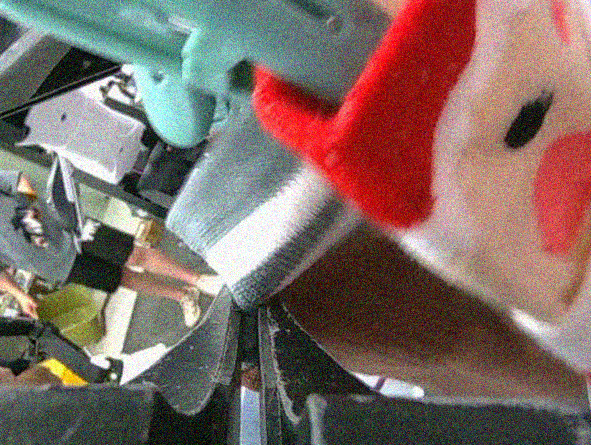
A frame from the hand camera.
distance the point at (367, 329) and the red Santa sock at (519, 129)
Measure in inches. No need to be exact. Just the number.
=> 3
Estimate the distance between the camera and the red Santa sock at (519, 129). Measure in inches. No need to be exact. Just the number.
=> 3
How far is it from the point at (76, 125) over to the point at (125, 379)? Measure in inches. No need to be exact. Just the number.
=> 29
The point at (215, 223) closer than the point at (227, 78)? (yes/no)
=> no
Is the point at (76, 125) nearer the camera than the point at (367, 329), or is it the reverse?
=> point at (367, 329)
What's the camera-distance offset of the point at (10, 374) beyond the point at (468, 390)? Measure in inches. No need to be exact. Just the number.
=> 26
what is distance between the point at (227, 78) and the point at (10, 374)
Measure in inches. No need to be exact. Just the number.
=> 37
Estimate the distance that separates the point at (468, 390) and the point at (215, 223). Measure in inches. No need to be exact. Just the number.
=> 4
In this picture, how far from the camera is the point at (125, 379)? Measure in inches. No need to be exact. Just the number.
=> 38
